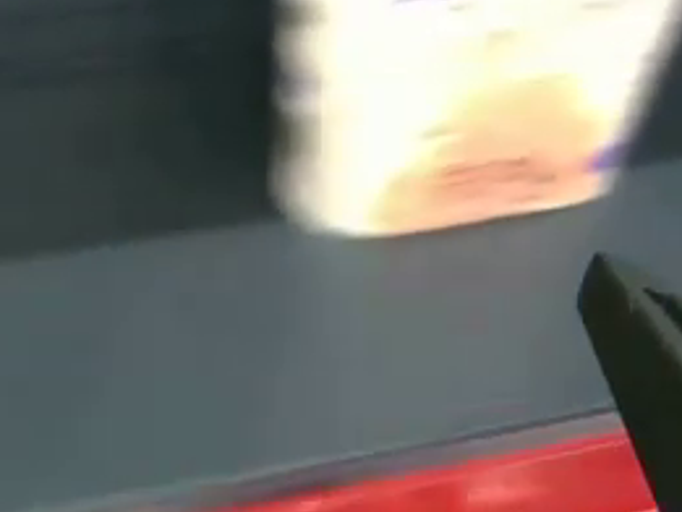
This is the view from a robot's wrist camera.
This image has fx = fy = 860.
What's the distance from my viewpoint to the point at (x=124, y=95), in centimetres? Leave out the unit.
48.1

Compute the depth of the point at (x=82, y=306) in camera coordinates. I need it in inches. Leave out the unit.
13.8

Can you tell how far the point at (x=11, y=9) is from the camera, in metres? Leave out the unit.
0.457

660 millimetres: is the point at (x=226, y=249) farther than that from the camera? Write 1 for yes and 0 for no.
0

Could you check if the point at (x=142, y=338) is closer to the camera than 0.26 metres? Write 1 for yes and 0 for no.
0

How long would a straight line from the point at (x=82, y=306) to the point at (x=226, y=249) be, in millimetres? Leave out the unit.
70

